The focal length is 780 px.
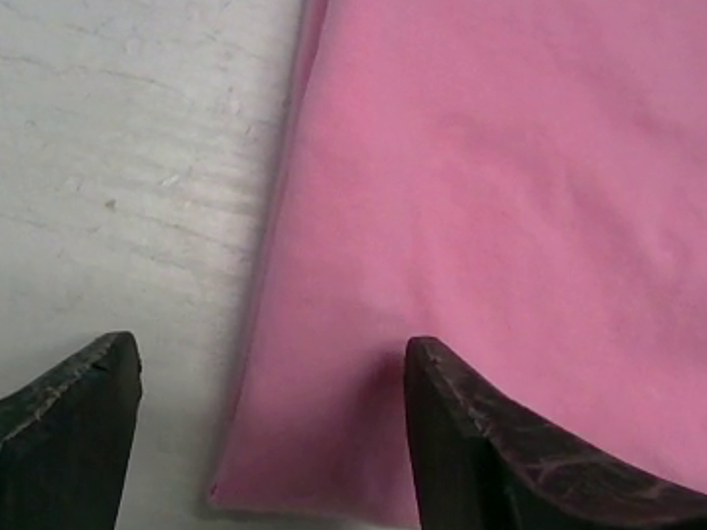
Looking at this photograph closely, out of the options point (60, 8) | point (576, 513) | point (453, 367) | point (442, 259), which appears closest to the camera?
point (576, 513)

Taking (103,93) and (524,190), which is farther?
(524,190)

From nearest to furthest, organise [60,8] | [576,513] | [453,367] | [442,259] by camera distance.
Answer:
[576,513]
[453,367]
[60,8]
[442,259]

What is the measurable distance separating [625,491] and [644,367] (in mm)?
114

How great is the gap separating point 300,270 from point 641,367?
0.084 m

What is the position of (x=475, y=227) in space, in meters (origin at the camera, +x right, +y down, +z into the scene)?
(0.026, -0.008, 0.172)

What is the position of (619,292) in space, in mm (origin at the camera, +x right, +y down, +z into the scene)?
(61, 6, 182)

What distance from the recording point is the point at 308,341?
155mm

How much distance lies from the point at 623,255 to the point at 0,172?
0.447 ft

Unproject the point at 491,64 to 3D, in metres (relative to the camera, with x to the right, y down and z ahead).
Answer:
(0.031, -0.045, 0.175)

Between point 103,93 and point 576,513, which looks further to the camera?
point 103,93

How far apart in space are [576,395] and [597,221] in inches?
1.56

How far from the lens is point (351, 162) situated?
0.162 metres

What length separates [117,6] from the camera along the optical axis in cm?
15.2

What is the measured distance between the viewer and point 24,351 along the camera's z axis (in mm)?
144

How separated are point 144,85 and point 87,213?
2.8 cm

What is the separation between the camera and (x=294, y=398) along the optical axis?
0.154 metres

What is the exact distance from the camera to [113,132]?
15.1 cm

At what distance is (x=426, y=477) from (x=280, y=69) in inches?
3.45

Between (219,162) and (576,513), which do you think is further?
(219,162)

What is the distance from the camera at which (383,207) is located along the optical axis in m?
0.163

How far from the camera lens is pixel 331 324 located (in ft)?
0.515

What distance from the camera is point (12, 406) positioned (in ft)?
0.333
